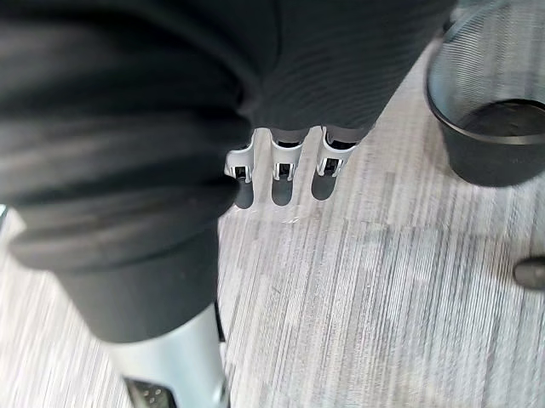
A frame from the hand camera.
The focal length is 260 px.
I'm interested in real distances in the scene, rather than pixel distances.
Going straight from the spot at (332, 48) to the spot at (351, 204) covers 59 cm.
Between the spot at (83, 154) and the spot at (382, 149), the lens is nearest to the spot at (83, 154).
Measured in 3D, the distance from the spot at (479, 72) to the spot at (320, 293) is 52 cm.
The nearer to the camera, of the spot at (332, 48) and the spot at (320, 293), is the spot at (332, 48).
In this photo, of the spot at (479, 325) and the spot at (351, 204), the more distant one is the spot at (351, 204).
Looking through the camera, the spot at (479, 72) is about 42 cm away.
